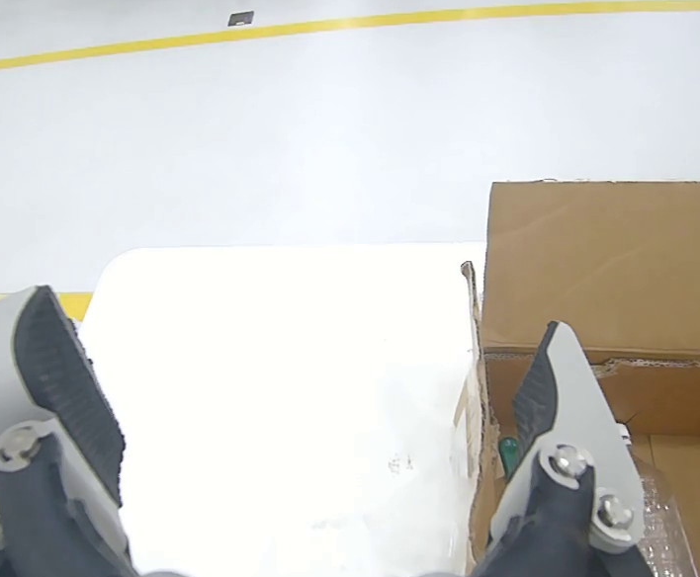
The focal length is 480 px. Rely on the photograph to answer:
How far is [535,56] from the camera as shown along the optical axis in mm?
1863

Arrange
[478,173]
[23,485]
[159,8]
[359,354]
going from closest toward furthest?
[23,485] → [359,354] → [478,173] → [159,8]

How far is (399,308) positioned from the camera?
0.567m

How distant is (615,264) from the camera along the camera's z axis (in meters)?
0.339

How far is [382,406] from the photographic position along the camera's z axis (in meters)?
0.503

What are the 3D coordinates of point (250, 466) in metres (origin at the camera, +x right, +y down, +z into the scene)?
(-0.102, 0.184, 0.474)

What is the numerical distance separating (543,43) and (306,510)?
2029 millimetres

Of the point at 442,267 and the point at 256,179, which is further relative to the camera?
the point at 256,179

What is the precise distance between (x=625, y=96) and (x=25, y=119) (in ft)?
7.726

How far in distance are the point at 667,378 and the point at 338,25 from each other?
2.128 meters

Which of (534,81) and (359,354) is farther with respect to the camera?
(534,81)

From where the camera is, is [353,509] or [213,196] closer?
[353,509]

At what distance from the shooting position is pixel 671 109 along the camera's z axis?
1.657 metres

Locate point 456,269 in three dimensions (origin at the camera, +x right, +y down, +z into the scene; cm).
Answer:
(12.9, -2.3, 59.3)

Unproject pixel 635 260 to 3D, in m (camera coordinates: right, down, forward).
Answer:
(0.195, -0.019, 0.337)

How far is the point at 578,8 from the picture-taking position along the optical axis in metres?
2.034

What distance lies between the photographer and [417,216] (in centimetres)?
146.0

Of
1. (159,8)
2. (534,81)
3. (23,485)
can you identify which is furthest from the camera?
(159,8)

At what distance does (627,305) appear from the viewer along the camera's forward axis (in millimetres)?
345

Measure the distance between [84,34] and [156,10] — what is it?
0.383 metres

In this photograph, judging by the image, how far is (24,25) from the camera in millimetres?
2380

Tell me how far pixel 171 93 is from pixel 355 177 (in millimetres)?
937

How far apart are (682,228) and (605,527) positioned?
306 mm
